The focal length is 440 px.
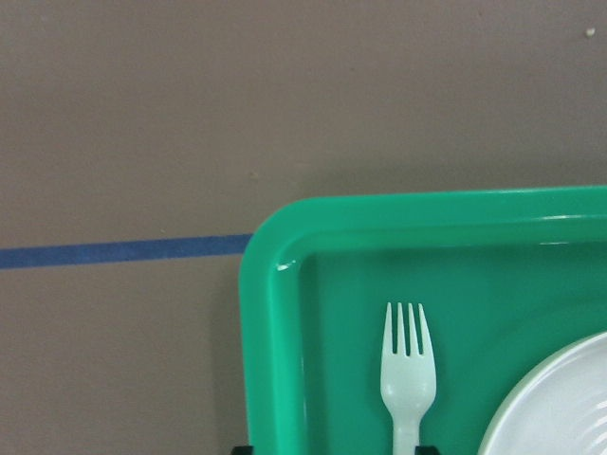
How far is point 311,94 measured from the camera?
22.2cm

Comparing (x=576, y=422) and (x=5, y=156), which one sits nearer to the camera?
(x=576, y=422)

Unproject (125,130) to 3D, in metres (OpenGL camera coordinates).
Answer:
(-0.090, 0.050, -0.224)

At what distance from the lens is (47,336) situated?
0.224 m

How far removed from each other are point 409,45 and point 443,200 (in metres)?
0.090

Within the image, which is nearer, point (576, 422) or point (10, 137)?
point (576, 422)

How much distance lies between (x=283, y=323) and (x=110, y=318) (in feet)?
0.300

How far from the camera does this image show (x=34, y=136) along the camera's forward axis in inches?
8.87

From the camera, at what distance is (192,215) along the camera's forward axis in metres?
0.222

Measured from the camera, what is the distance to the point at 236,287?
0.728ft

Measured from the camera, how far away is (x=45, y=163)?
0.225 meters

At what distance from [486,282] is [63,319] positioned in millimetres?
212

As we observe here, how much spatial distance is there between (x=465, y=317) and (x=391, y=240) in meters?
0.052

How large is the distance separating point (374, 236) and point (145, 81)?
0.139 metres

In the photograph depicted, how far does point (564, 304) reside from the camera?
211 millimetres

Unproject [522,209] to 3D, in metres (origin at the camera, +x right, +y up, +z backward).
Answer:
(0.091, 0.008, -0.183)

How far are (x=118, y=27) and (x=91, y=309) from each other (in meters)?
0.145

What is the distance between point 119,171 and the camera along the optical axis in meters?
0.224

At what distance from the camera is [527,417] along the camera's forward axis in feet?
0.667

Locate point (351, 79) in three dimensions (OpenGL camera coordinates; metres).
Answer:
(0.024, 0.076, -0.222)
